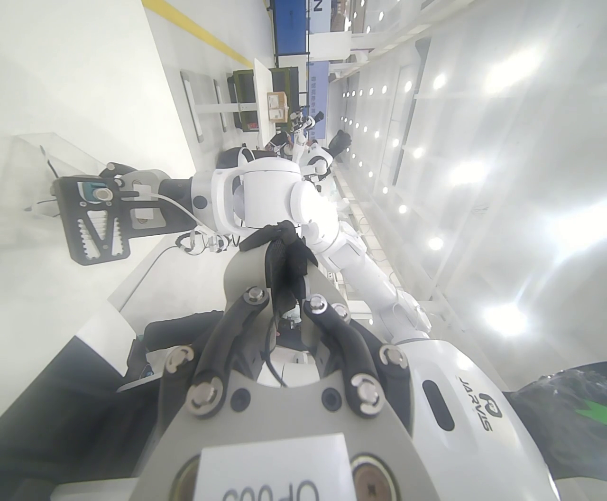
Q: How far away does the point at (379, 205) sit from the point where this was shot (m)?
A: Approximately 6.14 m
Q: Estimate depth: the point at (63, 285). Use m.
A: Approximately 0.27 m
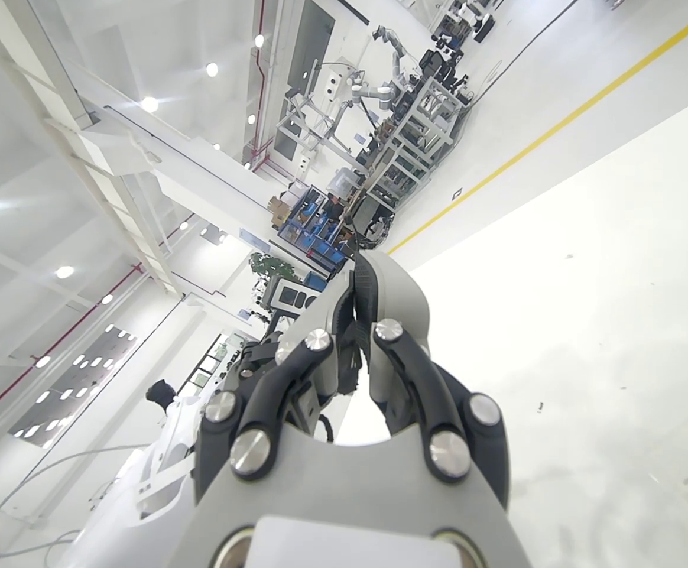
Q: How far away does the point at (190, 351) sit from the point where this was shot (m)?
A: Approximately 6.41 m
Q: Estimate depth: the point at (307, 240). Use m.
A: Approximately 4.57 m
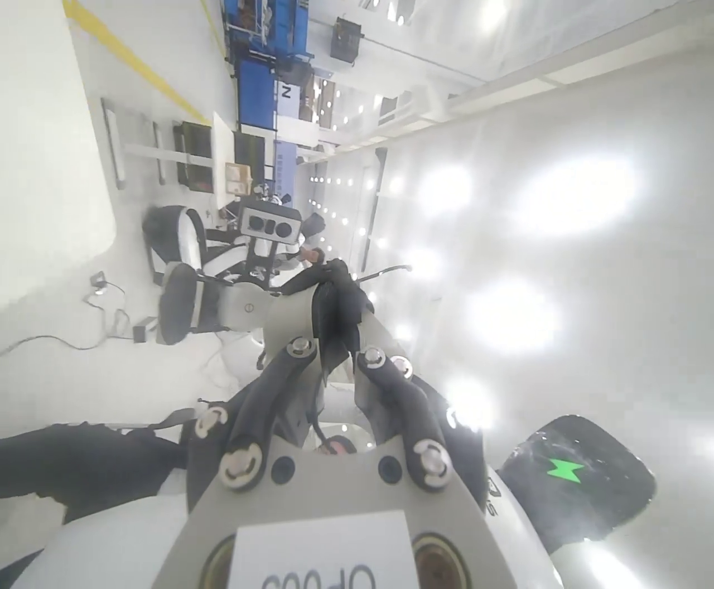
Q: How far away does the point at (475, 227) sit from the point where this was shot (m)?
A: Approximately 4.81 m
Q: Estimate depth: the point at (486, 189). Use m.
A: Approximately 4.78 m
